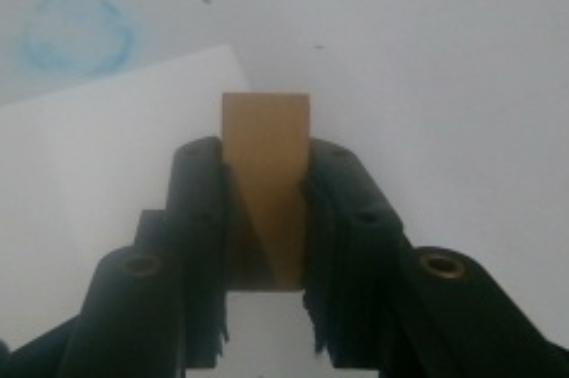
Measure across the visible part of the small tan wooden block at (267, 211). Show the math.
Actual size ~ 3.5 cm
Edges: (267, 93), (267, 288)
Size in pixels = 288 - 93 = 195 px
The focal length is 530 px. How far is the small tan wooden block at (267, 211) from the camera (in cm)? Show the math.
Distance = focal length * actual size / size in pixels = 530 * 3.5 / 195 = 9.5 cm
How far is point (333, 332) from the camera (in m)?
0.081
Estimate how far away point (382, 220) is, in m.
0.076
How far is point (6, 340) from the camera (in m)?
0.195
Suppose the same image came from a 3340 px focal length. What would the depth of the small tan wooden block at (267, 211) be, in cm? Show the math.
Distance = focal length * actual size / size in pixels = 3340 * 3.5 / 195 = 59.9 cm
